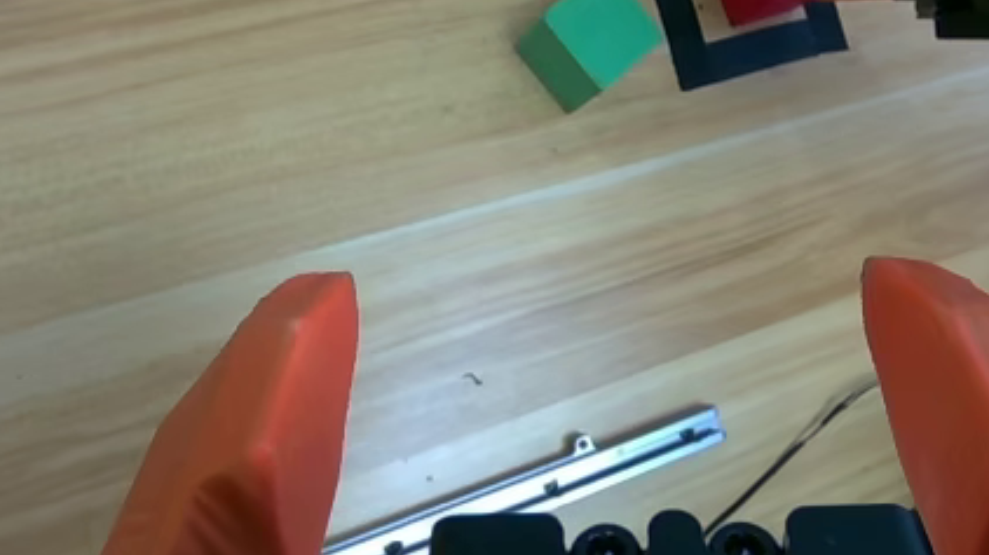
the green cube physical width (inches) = 2
